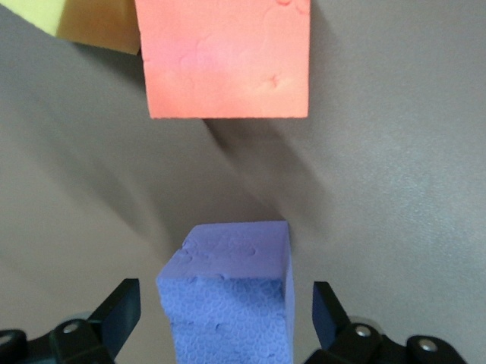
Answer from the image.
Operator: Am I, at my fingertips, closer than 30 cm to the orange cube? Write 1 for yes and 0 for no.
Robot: 1
